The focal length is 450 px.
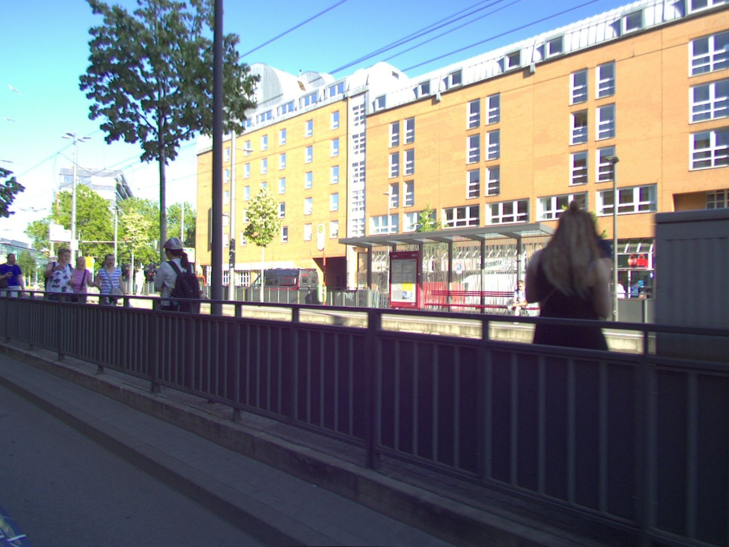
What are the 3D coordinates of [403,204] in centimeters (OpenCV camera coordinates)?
(343, -602, 4111)

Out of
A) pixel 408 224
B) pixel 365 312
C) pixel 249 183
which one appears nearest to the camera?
pixel 365 312

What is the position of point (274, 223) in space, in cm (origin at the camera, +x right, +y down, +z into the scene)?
(-417, -224, 2082)

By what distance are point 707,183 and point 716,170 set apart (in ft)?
2.47

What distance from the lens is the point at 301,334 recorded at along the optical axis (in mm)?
12709

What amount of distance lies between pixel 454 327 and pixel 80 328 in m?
8.96

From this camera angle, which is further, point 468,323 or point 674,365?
point 468,323

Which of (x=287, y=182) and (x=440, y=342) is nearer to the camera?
(x=440, y=342)

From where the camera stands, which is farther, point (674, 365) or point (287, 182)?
point (287, 182)

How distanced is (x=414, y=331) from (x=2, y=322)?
31.5 feet

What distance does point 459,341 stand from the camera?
11.3 metres

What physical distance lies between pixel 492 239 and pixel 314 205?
3503cm

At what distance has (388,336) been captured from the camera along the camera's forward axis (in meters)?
12.7

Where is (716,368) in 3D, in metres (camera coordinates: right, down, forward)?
(6.06, 1.59, 8.19)

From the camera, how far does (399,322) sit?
44.0 feet

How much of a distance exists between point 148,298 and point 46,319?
11.1 ft

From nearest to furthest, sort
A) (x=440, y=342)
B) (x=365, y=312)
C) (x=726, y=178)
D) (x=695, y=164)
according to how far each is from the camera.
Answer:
(x=440, y=342) → (x=365, y=312) → (x=726, y=178) → (x=695, y=164)

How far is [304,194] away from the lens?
4934 centimetres

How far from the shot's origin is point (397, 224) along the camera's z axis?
42.1m

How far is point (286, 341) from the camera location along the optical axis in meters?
11.4

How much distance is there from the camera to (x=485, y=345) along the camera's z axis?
10.9m

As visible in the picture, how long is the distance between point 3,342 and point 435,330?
9.76 meters

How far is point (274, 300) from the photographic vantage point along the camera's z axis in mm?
3292
